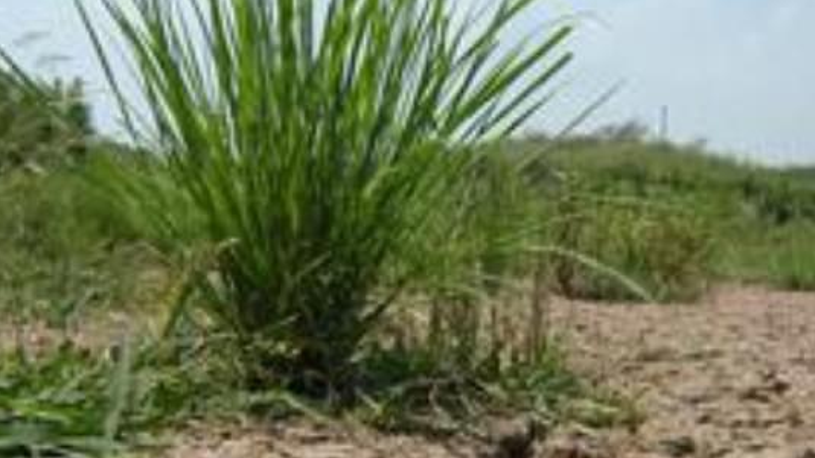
Give me the depth of the distant bush near column 629, row 248. (Unit: centimetres) Round it.

470

